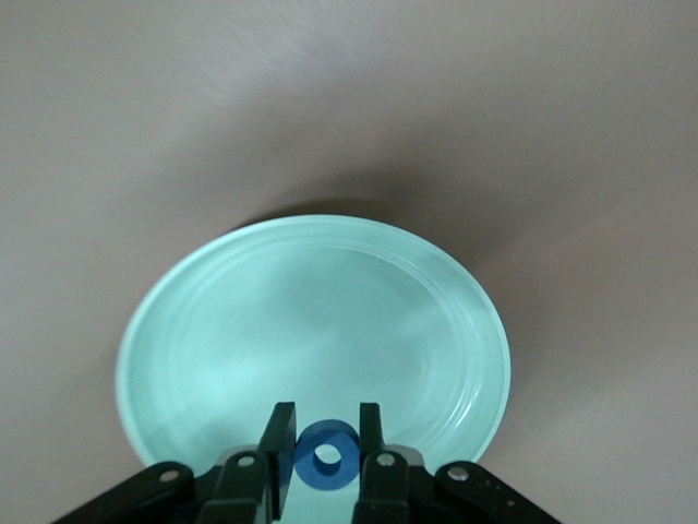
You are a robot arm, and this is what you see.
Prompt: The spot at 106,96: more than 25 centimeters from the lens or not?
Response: No.

